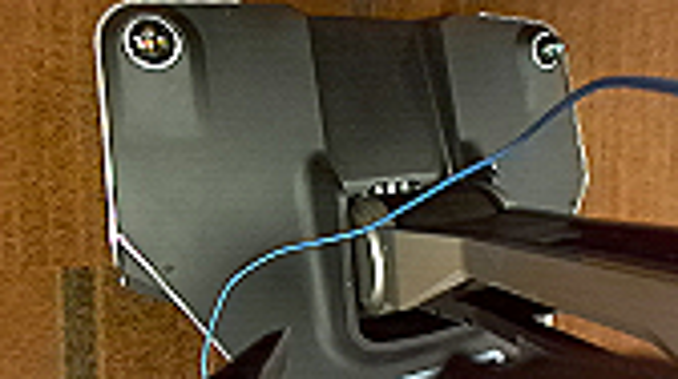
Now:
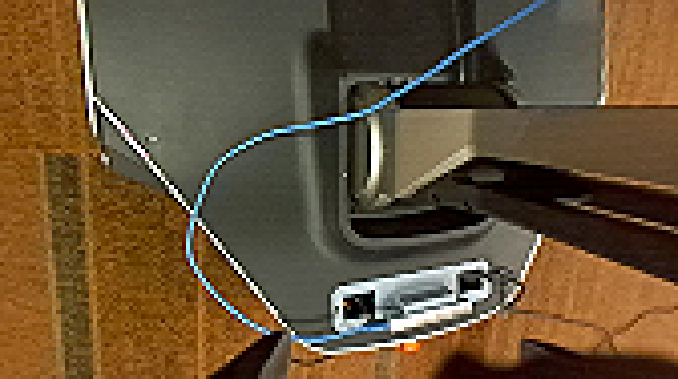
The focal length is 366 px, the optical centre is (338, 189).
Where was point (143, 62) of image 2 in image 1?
[161, 198]
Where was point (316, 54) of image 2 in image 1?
[315, 174]
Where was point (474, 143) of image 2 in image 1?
[465, 267]
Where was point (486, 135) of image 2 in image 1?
[474, 262]
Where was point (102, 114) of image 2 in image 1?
[123, 248]
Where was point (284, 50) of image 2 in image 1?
[286, 173]
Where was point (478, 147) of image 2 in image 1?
[469, 271]
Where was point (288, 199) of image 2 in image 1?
[297, 311]
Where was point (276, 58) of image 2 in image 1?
[279, 181]
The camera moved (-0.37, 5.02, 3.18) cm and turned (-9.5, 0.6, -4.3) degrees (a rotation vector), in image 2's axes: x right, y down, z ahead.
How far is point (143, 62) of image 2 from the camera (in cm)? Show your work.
Same point in image 1: (161, 198)
Lens distortion: small
Corrected for the turn = (161, 198) rotated by (9.5, -0.6, 4.3) degrees = (156, 123)
Parallax in y = 123 - 62 = 61 px
Pixels from centre = 123 - 189 = -66 px
Depth = (focal length · move down - pixels from centre · move ahead) / parallax = (366 · 5.02 - (-66) · 3.18) / 61 = (1837.32 - (-209.88)) / 61 = 2047.2 / 61 = 33.6 cm
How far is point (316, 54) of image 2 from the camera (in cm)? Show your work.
Same point in image 1: (315, 174)
Lens distortion: small
Corrected for the turn = (315, 174) rotated by (9.5, -0.6, 4.3) degrees = (314, 110)
Parallax in y = 110 - 54 = 56 px
Pixels from centre = 110 - 189 = -79 px
Depth = (focal length · move down - pixels from centre · move ahead) / parallax = (366 · 5.02 - (-79) · 3.18) / 56 = (1837.32 - (-251.22)) / 56 = 2088.54 / 56 = 37.3 cm
